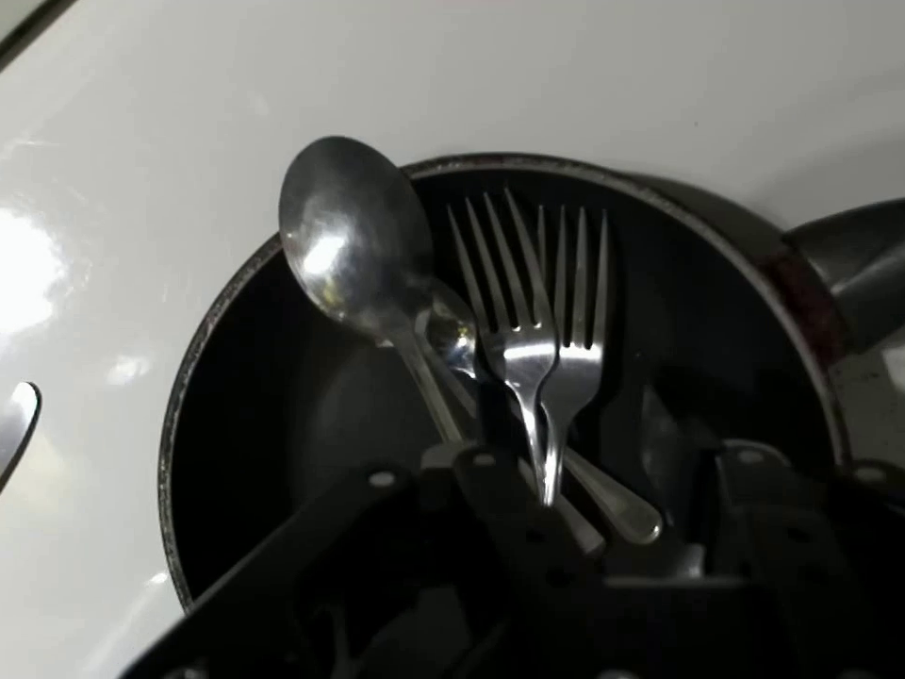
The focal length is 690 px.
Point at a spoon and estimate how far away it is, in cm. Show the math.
Location: (352, 215)
Edge pixels: (312, 302), (430, 283)
Span in pixels = √((430 − 312)² + (302 − 283)²) = 120 px
True span ≈ 3.4 cm
Depth = focal length × true span ÷ span in pixels = 690 × 3.4 ÷ 120 = 19.6 cm
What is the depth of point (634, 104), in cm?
22.7
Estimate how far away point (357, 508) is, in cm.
11.0
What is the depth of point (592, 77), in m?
0.23
